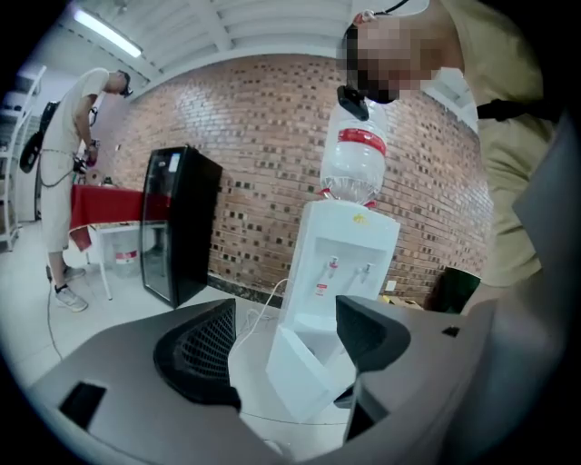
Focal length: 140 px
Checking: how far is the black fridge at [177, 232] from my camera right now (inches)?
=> 27.6
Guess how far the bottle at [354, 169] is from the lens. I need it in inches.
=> 15.8
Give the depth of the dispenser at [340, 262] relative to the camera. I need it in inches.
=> 15.7
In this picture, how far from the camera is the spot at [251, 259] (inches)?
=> 42.4
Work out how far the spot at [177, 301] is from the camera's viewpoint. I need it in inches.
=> 30.0
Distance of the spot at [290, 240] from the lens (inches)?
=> 40.2
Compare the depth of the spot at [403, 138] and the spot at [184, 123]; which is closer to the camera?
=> spot at [403, 138]
